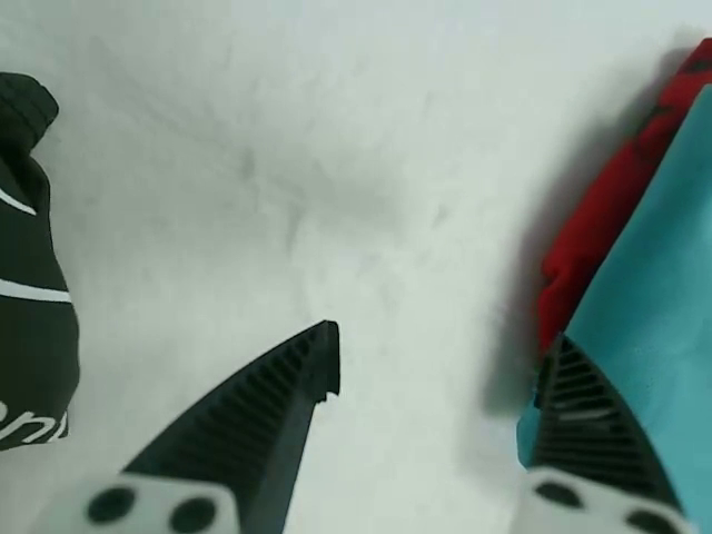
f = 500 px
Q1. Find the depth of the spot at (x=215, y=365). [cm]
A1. The depth is 17.0 cm.

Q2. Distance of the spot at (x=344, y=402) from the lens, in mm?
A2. The camera is 177 mm from the spot at (x=344, y=402).

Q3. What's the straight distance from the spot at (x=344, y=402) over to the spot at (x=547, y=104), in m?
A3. Straight line: 0.133 m.

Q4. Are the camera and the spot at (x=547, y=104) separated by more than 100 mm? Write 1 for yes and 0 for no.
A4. 1

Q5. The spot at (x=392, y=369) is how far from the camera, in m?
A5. Somewhere near 0.180 m.

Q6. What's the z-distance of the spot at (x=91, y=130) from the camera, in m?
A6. It's about 0.163 m away.

